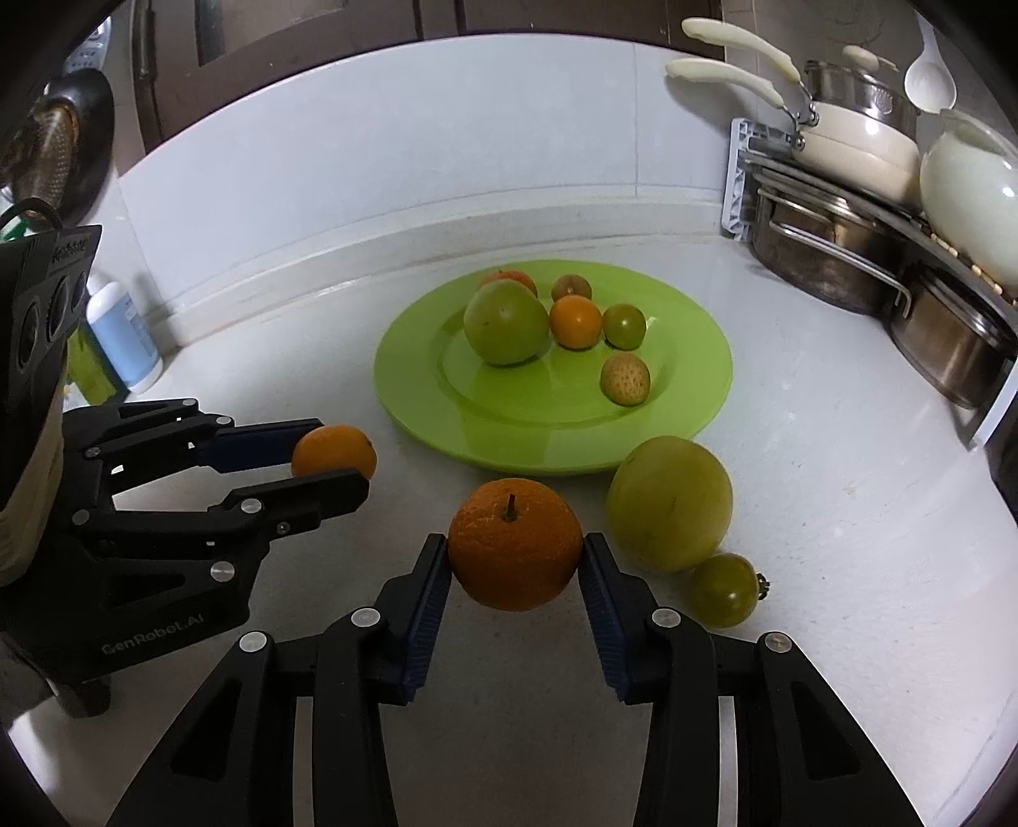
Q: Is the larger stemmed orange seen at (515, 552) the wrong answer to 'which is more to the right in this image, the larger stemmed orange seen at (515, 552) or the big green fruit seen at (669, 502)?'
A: yes
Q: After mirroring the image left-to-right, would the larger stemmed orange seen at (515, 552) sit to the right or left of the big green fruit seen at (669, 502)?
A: right
